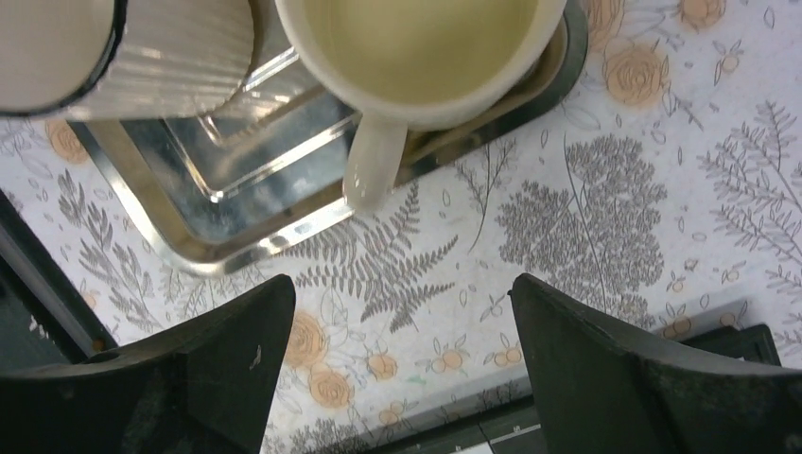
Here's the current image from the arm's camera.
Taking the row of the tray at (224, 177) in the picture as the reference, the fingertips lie below it.
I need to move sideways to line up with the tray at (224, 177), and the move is 101 mm left.
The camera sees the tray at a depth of 231 mm.
